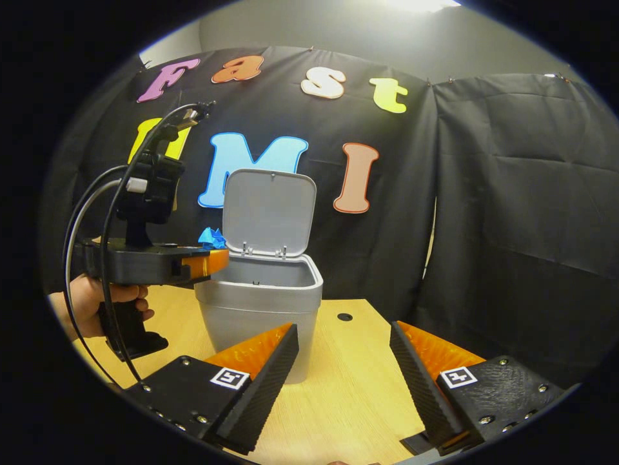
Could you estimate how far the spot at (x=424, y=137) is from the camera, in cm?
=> Around 70.9cm.
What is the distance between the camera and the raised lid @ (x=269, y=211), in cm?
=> Around 43.1cm.
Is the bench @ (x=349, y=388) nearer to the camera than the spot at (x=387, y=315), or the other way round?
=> The bench @ (x=349, y=388).
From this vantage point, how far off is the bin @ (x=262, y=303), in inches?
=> Around 10.1in.
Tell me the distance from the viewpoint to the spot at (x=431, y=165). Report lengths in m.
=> Around 0.706m.
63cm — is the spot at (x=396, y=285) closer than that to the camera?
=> No.
